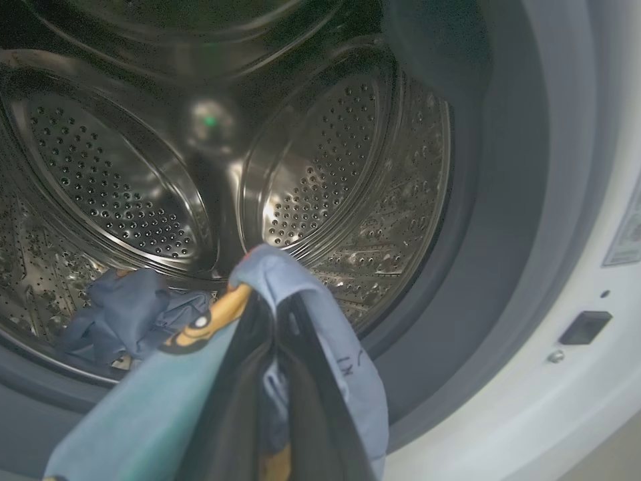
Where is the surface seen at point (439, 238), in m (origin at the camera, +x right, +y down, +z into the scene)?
(0.079, -0.001, 0.229)

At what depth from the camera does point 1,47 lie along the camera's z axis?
0.314 m

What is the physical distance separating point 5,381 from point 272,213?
386 mm

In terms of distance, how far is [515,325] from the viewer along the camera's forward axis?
0.537 ft

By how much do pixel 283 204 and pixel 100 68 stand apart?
290mm

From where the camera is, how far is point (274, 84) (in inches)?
15.86

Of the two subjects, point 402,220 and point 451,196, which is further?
point 402,220

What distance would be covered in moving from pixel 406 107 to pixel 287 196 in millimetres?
204

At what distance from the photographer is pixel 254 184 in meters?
0.475

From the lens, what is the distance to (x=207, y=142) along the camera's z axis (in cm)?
42.4

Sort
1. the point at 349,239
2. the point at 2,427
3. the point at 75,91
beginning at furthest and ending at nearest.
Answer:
the point at 349,239 > the point at 75,91 > the point at 2,427

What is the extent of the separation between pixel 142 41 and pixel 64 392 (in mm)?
354

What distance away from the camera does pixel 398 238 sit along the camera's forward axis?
43.8 centimetres

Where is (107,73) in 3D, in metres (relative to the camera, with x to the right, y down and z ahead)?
(-0.246, -0.194, 0.353)

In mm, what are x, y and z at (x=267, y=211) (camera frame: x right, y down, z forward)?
(-85, -46, 512)

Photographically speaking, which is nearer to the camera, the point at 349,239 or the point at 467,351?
the point at 467,351

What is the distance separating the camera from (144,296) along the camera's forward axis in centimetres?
28.2

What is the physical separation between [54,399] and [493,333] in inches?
10.68

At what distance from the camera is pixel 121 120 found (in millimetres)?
391

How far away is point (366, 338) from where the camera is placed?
26.3cm

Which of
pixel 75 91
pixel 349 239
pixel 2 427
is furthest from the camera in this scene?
pixel 349 239

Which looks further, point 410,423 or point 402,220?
point 402,220

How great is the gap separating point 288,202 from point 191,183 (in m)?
0.149
